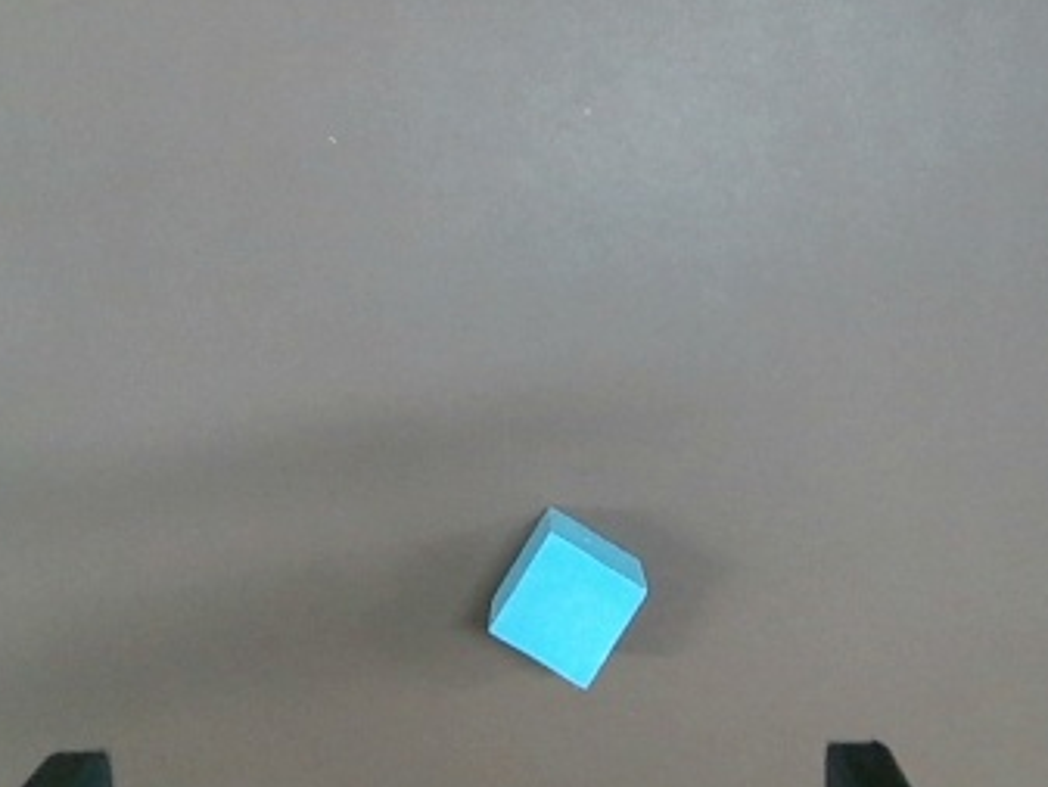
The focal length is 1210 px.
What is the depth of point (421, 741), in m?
0.670
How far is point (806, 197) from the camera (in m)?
0.652
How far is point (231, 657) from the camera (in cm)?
66.4
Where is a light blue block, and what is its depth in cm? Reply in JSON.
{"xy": [570, 595], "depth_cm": 60.7}
